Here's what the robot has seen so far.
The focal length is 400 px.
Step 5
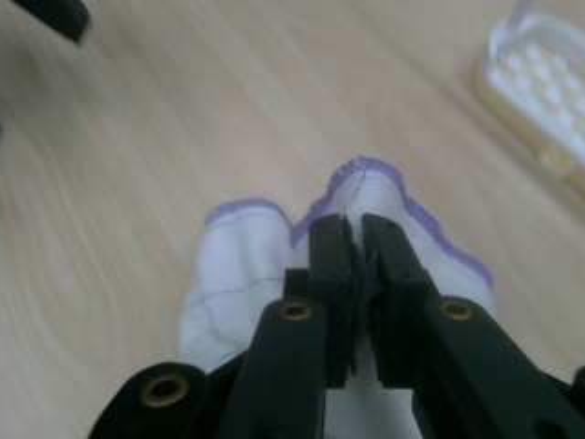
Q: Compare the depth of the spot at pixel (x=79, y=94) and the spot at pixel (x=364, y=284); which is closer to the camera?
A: the spot at pixel (x=364, y=284)
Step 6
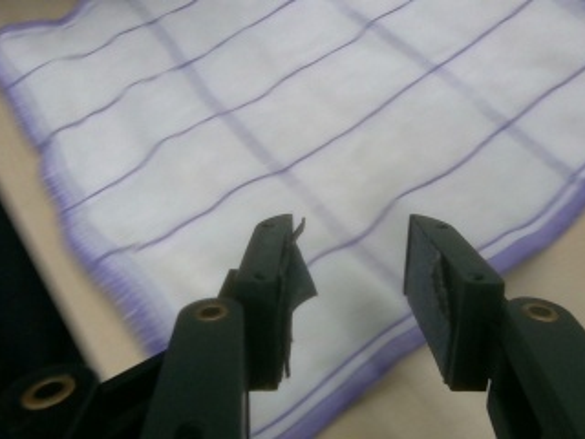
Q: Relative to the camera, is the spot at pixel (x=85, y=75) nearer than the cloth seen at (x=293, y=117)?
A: no
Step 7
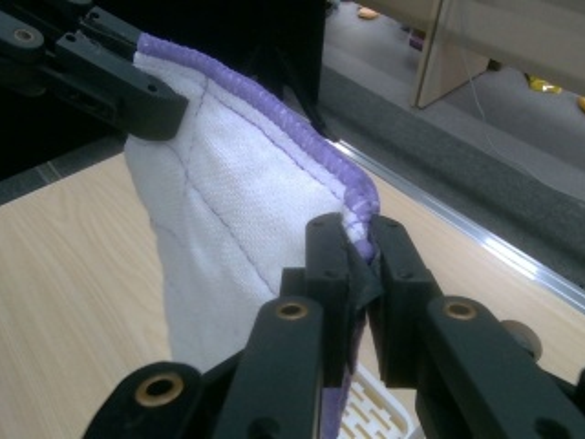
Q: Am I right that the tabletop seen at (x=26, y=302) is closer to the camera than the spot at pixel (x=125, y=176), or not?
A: yes
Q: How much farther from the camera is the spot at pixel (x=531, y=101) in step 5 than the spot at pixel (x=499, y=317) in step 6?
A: 5.8 inches
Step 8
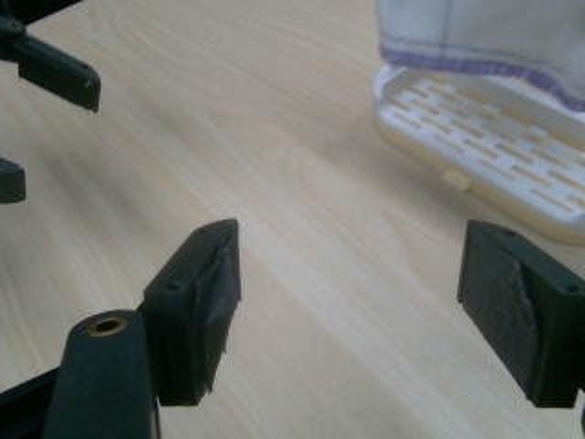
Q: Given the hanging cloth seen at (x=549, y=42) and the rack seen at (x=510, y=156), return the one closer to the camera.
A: the hanging cloth
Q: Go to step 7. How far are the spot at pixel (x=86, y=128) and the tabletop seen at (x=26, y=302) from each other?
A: around 48.6 inches
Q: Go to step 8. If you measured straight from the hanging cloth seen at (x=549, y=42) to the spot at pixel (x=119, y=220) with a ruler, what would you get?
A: around 9.5 inches
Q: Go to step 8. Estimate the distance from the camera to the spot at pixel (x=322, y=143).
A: around 10.4 inches
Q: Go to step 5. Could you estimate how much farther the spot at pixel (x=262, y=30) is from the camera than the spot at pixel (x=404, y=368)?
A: around 7.3 inches
